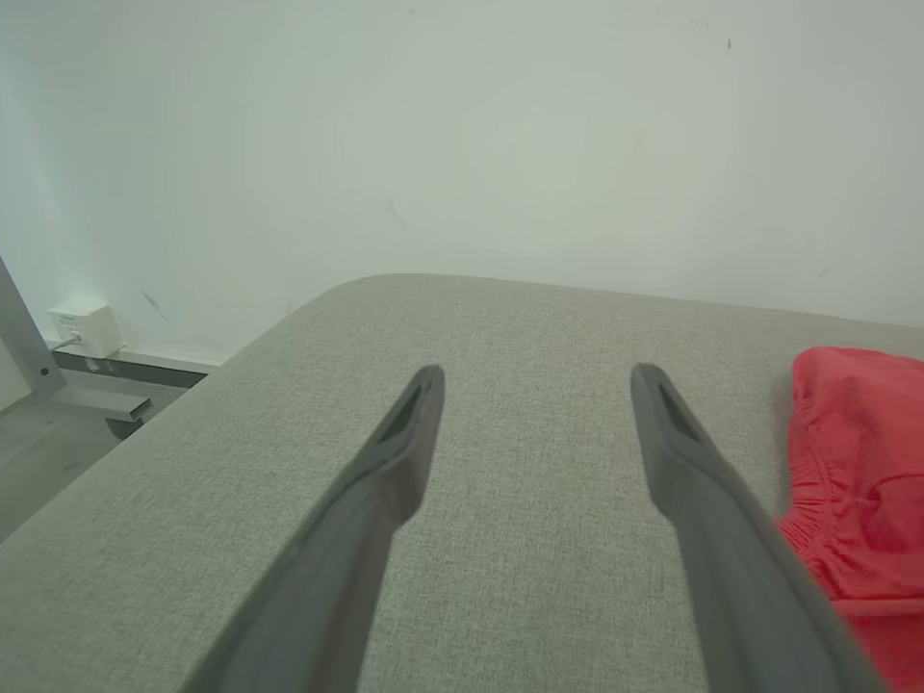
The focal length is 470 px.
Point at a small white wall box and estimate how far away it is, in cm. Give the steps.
Position in the image: (84, 320)
Opposite edges: (76, 300), (98, 357)
Size in pixels = √((98 - 76)² + (357 - 300)²) = 61 px
True size ≈ 11.2 cm
Distance from the camera = focal length · true size / size in pixels = 470 · 11.2 / 61 = 86.3 cm
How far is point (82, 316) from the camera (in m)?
0.80
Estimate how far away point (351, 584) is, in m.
0.07
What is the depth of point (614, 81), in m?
0.54
